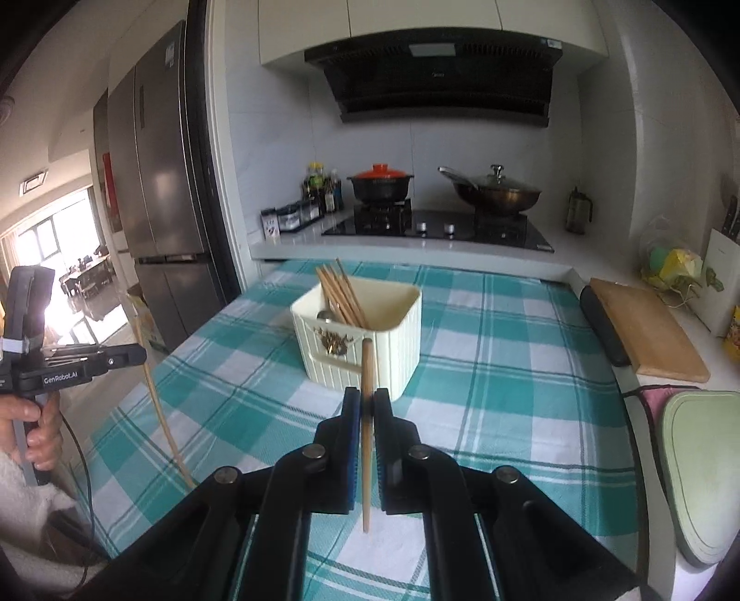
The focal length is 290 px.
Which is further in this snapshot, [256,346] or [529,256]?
[529,256]

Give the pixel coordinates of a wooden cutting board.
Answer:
(648, 333)

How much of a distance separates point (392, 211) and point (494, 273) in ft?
1.50

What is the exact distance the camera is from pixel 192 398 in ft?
1.36

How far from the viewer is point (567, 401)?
1.107ft

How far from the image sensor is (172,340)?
1.50m

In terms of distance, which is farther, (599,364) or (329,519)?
(599,364)

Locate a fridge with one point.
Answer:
(157, 185)

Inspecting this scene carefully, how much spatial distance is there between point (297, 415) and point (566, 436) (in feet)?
1.26

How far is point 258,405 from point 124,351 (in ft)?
0.81

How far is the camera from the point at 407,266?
30.60 inches

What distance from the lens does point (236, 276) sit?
3.122 feet

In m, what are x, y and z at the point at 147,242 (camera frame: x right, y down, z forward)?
(-1.110, -0.392, 1.099)

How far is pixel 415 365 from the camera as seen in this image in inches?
17.36

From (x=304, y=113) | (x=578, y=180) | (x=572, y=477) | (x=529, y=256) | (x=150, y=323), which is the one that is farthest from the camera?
(x=150, y=323)

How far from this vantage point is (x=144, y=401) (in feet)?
1.32

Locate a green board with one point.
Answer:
(703, 472)

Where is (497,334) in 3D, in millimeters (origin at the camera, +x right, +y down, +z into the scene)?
(252, 29, 499)

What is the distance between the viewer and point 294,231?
3.350 ft

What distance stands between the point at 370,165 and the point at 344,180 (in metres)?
0.16
